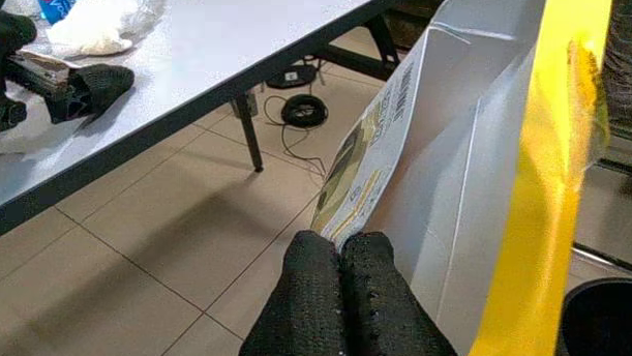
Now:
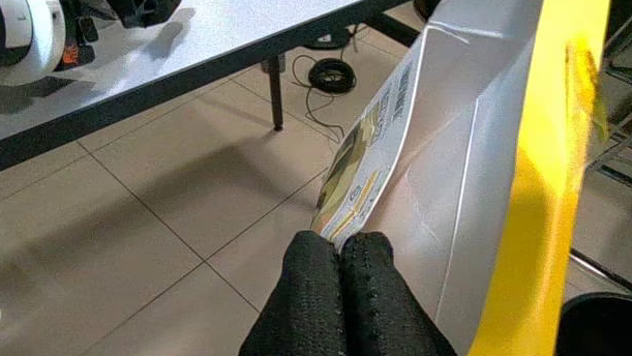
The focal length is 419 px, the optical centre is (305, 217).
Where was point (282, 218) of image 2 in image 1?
[275, 256]
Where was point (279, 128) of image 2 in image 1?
[260, 169]
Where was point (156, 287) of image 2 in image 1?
[159, 346]
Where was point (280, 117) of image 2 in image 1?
[259, 158]
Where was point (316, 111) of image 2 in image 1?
[293, 147]
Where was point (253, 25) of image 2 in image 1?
[187, 84]
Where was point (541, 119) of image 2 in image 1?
moved
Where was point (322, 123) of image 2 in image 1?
[301, 158]
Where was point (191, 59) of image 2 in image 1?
[129, 126]
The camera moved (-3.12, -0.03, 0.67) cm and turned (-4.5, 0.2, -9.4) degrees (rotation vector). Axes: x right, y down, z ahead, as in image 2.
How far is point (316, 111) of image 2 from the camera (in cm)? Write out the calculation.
In image 1: (293, 147)
Lens distortion: small
Corrected for the turn = (293, 147) rotated by (4.5, -0.2, 9.4) degrees = (306, 112)
Parallax in x = 306 − 316 = -10 px
Pixels from centre = 306 − 305 = 1 px
Depth = (focal length × move right − pixels from centre × move ahead) / parallax = (419 × (-3.12) − 1 × 0.67) / (-10) = (-1307.28 − 0.67) / (-10) = -1307.95 / (-10) = 130.8 cm
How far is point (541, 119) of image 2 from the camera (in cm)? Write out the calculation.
In image 1: it moved, so can't triangulate
Depth by eye ≈ 6.9 cm
